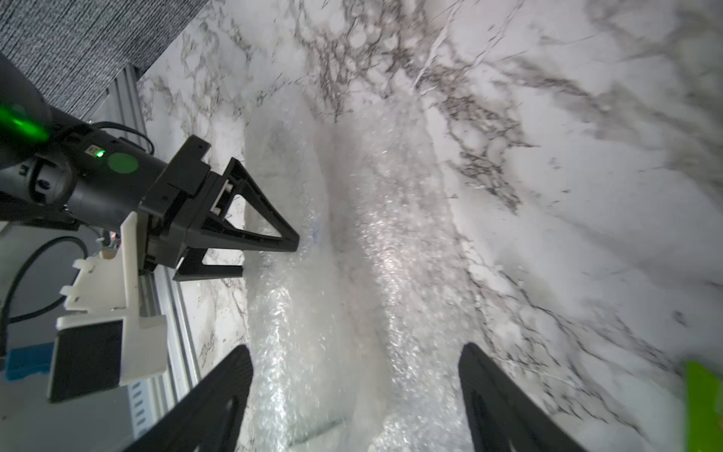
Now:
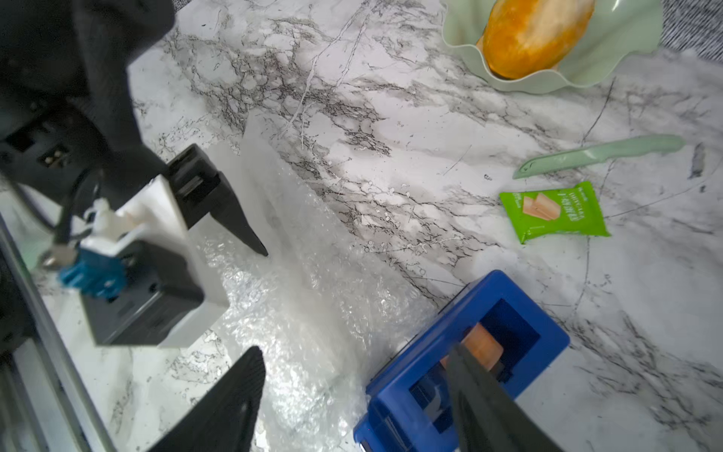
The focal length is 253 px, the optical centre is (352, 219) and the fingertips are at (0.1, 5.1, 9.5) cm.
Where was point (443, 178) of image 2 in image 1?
[591, 285]
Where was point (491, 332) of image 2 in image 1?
out of view
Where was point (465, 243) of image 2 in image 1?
[581, 397]
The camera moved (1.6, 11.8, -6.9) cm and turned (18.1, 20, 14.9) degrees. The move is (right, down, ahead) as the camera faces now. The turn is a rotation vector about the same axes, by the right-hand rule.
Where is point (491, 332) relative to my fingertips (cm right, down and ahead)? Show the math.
In image 1: out of view, so can't triangulate
Estimated depth: about 19.1 cm
Right of the camera: about 10.6 cm
Down from the camera: about 8.0 cm
From the fingertips = (right, down, depth) - fingertips = (10.6, 8.0, 19.1) - (0.1, 5.1, 9.5) = (10.5, 2.9, 9.6) cm
Is that point where the fingertips would close? no
